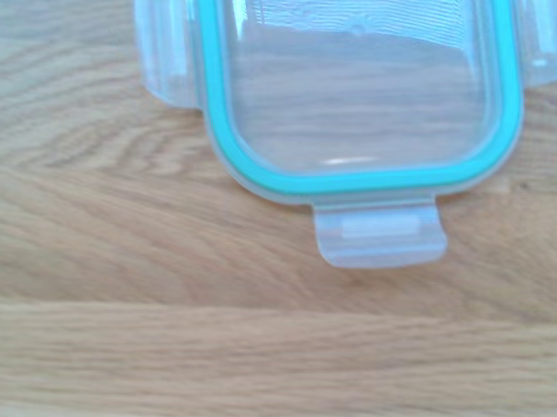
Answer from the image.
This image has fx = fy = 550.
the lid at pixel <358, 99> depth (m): 0.228
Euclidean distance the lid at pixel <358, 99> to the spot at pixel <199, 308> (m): 0.107
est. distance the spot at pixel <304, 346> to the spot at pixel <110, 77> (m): 0.134
